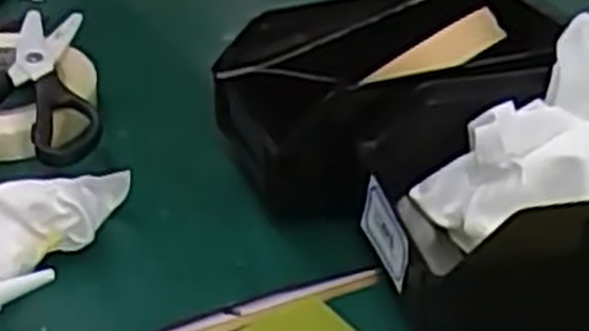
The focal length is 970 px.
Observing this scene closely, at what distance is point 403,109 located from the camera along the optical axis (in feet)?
1.524

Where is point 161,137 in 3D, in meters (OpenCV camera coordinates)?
(-0.080, -0.017, 0.579)

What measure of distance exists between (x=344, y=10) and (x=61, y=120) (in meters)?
0.176

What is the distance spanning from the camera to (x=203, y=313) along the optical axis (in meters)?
0.439

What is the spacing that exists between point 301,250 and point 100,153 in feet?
0.502

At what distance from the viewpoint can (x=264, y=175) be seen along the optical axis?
50.8 centimetres

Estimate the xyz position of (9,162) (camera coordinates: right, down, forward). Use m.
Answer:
(-0.168, -0.003, 0.556)

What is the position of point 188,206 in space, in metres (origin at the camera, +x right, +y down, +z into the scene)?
(-0.059, 0.023, 0.531)

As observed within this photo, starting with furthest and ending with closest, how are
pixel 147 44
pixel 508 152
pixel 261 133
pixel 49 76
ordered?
1. pixel 147 44
2. pixel 49 76
3. pixel 261 133
4. pixel 508 152

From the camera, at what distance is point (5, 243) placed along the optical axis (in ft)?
1.469

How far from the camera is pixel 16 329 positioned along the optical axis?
43.0 centimetres

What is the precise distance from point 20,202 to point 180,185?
0.118 m

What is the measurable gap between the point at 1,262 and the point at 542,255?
23.8 centimetres

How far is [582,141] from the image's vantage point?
0.455 meters

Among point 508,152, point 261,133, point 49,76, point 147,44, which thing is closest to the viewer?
point 508,152

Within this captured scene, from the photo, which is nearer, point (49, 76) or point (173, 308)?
point (173, 308)

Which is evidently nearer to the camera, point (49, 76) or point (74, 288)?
point (74, 288)

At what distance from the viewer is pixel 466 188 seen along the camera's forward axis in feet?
1.508

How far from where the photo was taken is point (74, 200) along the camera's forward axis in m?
0.458

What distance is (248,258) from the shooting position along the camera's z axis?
18.77 inches

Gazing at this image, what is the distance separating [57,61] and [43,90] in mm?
31

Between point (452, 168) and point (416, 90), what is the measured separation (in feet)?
0.135

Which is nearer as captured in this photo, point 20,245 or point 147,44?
point 20,245
